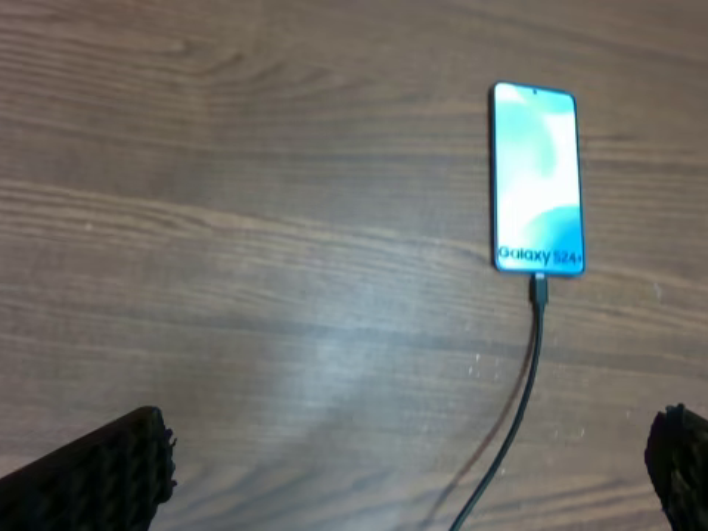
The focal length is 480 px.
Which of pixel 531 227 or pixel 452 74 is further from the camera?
pixel 452 74

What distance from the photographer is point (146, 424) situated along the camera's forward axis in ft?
0.292

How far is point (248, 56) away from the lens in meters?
0.359

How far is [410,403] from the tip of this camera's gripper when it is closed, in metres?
0.240

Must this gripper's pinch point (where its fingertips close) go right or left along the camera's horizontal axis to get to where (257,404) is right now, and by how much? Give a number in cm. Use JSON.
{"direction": "left", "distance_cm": 6.9}

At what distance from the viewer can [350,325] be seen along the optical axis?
0.330 m

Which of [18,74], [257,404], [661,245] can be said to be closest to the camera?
[257,404]

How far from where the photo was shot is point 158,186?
0.331 meters

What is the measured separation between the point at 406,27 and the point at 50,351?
0.340 metres

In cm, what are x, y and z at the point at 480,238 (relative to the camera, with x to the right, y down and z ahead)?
(9.6, -2.1, 35.6)

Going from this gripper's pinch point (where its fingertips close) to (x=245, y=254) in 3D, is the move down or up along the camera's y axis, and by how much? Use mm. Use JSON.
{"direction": "up", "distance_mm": 41}

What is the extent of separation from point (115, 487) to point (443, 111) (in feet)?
1.145

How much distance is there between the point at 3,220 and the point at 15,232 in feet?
0.033

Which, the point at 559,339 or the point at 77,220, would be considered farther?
the point at 559,339

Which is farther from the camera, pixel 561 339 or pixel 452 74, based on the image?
pixel 452 74

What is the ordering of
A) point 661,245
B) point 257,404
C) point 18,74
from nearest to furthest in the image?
point 257,404 → point 18,74 → point 661,245

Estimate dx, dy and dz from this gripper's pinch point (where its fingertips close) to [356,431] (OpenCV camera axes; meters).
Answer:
(-0.006, 0.075, 0.222)

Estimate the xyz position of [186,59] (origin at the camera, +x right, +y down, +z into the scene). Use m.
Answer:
(-0.118, -0.146, 0.352)

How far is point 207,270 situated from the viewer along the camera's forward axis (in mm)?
324

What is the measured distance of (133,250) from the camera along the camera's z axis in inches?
12.62

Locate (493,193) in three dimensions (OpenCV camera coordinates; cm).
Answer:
(10.7, -5.5, 35.8)

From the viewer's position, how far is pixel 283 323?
324 mm

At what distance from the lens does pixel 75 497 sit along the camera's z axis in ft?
0.234

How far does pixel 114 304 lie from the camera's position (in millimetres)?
313

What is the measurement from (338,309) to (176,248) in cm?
11.3

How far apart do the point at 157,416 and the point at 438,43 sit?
0.374 meters

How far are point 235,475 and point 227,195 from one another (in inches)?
7.12
